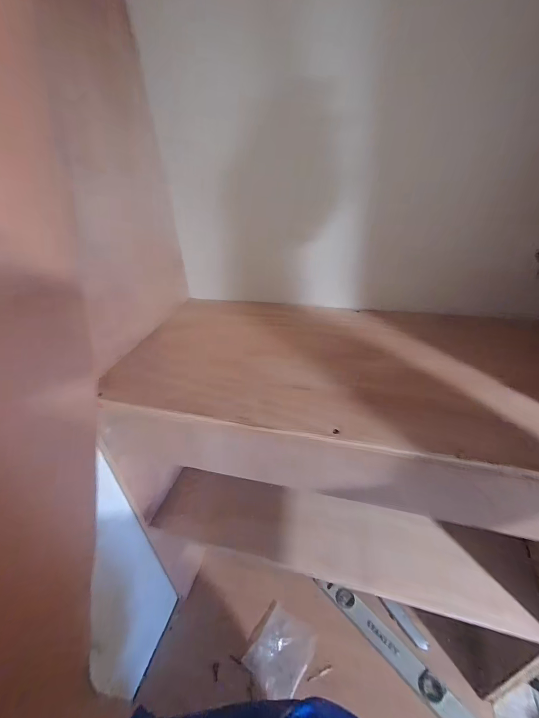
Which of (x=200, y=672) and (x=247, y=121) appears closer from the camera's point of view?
(x=247, y=121)

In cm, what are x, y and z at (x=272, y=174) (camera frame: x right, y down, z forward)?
(0.5, -32.4, 58.4)

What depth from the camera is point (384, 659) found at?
0.752m

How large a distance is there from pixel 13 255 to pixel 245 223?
493mm

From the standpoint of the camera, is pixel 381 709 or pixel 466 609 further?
pixel 381 709

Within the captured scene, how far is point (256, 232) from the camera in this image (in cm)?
62.7

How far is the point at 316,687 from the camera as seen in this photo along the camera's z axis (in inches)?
28.62

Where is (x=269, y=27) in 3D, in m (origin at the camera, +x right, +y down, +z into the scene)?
(0.000, -0.482, 0.484)

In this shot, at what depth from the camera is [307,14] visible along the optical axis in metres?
0.472

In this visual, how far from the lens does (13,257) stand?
0.594 ft

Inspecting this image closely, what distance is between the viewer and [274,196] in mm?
600

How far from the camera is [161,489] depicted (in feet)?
2.193

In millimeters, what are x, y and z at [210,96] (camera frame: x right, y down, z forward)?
(-94, -420, 533)

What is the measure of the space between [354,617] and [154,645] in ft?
1.575

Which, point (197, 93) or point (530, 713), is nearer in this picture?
point (197, 93)

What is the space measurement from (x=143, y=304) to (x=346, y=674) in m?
0.908

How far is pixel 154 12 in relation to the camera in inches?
18.36

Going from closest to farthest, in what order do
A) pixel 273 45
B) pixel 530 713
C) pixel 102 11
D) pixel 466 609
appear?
pixel 102 11, pixel 273 45, pixel 466 609, pixel 530 713

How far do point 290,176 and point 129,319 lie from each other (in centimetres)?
37.1

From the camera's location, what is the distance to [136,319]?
55.9cm

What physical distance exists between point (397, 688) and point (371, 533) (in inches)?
15.11

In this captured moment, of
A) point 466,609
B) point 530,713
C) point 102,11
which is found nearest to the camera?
point 102,11

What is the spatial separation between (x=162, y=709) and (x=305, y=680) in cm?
31.5
